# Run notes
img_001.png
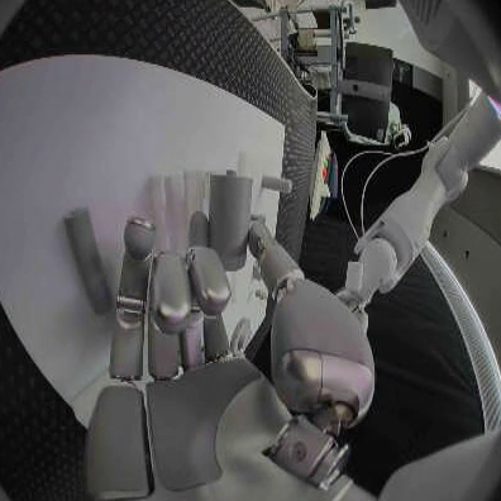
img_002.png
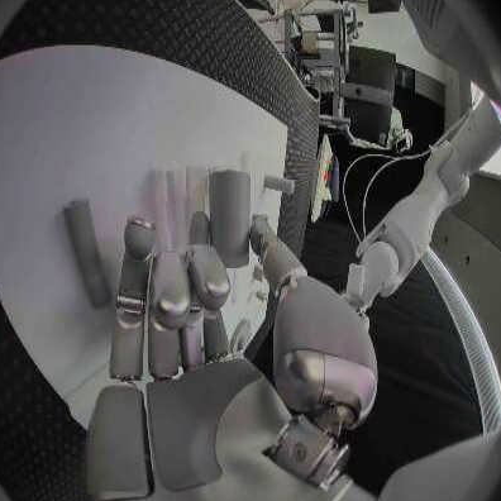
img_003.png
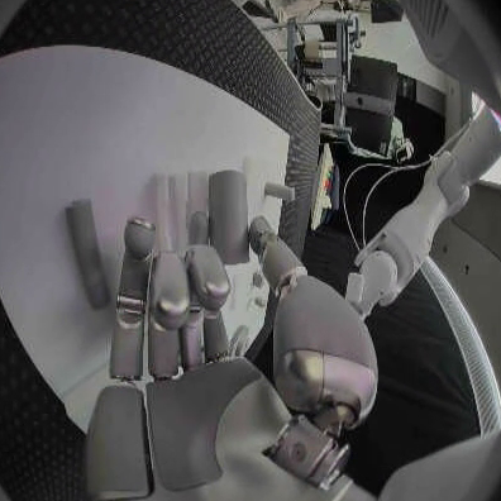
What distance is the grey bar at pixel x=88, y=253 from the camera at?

2.5 inches

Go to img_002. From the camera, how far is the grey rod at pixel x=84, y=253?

2.5 inches

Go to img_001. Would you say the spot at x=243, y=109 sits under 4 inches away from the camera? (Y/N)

N

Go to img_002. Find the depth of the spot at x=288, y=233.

18.4 inches

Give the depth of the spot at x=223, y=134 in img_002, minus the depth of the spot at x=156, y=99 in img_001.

2.6 inches

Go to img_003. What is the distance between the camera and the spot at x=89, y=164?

2.5 inches

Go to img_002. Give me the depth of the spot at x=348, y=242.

56.6 inches

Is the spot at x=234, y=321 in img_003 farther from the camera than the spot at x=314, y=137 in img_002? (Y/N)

N

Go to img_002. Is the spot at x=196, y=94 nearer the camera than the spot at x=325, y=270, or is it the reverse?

the spot at x=196, y=94

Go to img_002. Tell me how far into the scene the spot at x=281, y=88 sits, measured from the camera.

9.9 inches

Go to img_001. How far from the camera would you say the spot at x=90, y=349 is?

3.2 inches

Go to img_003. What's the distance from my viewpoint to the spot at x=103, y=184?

2.9 inches

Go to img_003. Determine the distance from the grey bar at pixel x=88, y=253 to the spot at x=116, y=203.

1.3 inches

